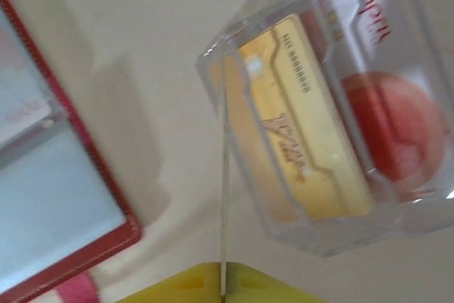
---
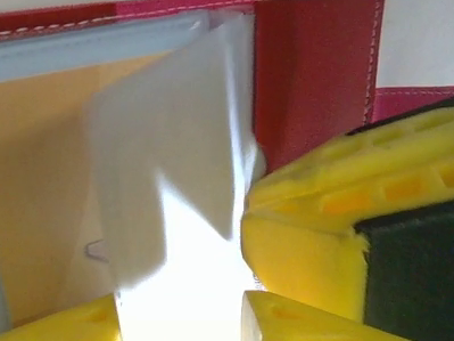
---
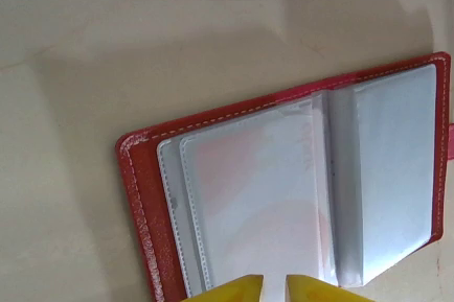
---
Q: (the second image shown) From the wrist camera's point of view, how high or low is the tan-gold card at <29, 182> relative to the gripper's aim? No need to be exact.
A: Up by 30 mm.
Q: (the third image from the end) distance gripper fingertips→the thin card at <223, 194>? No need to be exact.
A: 112 mm.
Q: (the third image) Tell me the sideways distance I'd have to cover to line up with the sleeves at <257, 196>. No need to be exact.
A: Left by 6 mm.
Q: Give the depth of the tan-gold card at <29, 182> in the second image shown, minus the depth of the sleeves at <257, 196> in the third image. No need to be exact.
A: -67 mm.
